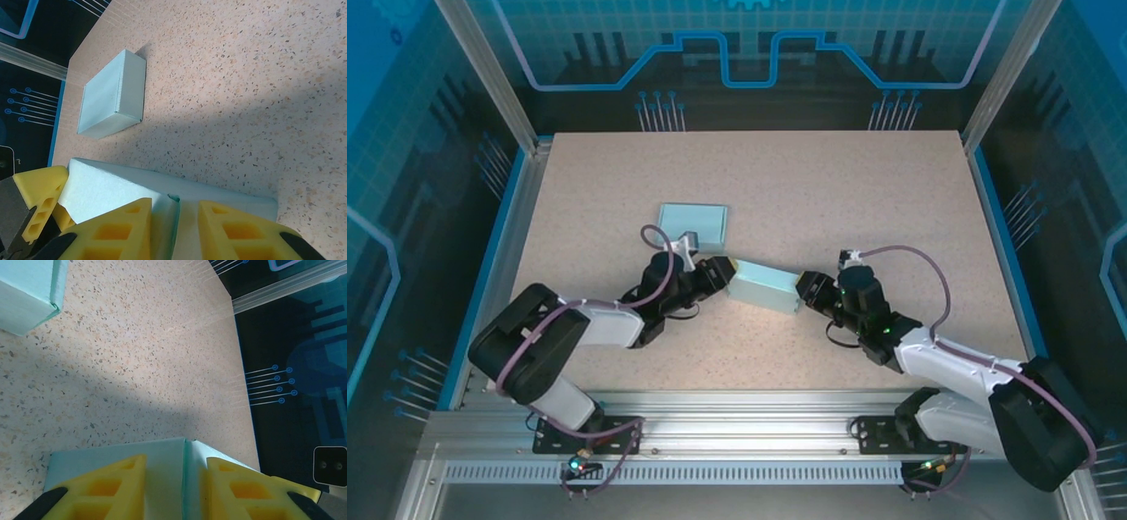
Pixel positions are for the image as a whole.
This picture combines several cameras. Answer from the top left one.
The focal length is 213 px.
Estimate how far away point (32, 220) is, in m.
0.168
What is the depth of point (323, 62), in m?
0.151
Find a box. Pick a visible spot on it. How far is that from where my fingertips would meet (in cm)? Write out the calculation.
Where the fingertips would meet: pixel (177, 211), depth ≈ 9.3 cm
Box: pixel (111, 100), depth ≈ 30.5 cm
Forward = object depth - fingertip depth = 30.5 - 9.3 = 21.2 cm
Right of the fingertips ≈ -9.2 cm
Down from the fingertips ≈ -8.0 cm
Distance = √(forward² + right² + down²) = √(21.2² + (-9.2)² + (-8.0)²) = 24.5 cm
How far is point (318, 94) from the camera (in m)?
0.149
